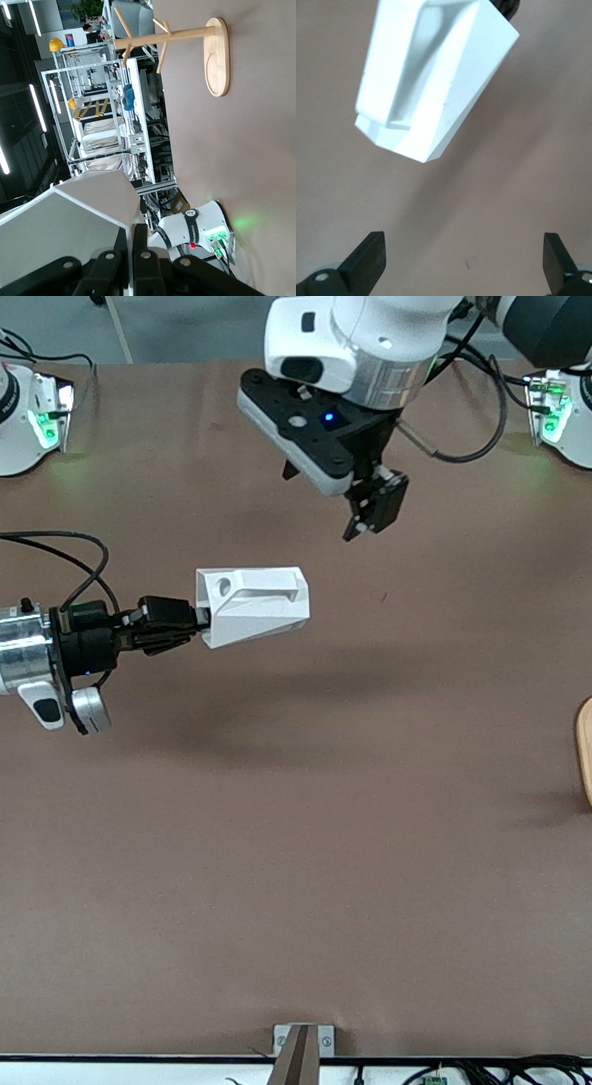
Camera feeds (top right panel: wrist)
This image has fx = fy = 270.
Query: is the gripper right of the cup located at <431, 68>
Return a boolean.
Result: true
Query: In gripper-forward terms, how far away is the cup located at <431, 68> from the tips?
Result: Still 5.0 cm.
